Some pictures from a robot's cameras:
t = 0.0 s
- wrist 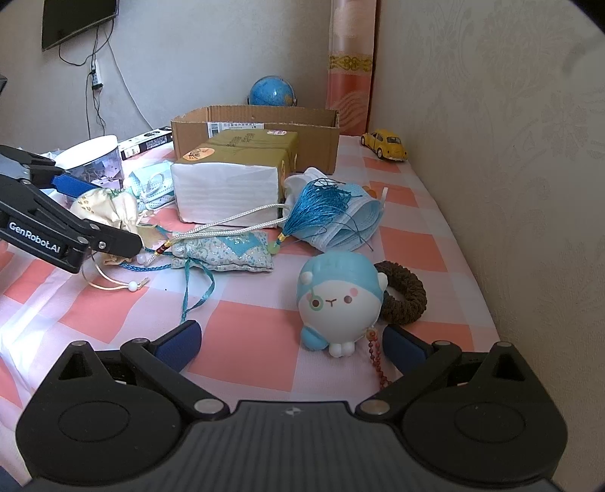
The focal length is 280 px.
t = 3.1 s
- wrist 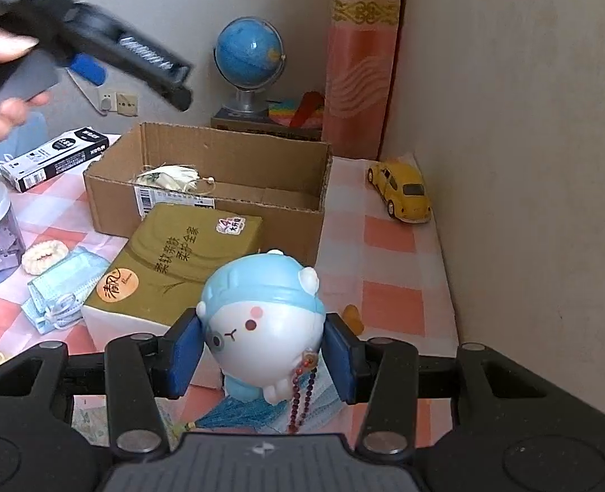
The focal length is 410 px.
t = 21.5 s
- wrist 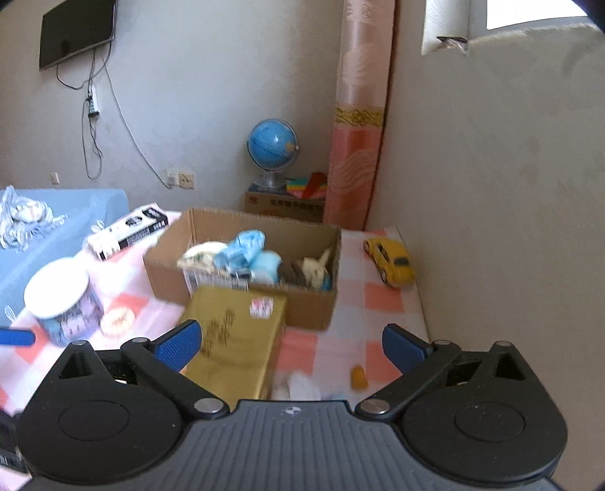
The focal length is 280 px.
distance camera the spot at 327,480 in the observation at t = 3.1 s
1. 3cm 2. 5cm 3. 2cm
2. 5cm
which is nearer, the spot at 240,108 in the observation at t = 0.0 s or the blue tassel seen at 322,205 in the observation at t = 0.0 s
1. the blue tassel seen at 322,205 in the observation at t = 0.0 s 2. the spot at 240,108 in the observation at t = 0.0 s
1. the blue tassel seen at 322,205 in the observation at t = 0.0 s
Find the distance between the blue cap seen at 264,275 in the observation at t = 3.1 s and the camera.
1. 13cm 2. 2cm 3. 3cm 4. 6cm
1. 13cm
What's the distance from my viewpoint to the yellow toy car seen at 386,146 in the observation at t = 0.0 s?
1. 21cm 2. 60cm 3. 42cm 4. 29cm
3. 42cm
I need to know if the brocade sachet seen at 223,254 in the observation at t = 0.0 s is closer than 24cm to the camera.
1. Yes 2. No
1. Yes
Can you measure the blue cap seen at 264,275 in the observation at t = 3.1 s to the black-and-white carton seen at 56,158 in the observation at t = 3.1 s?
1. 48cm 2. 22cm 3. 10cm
1. 48cm
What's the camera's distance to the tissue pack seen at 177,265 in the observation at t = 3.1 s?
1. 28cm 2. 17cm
1. 28cm
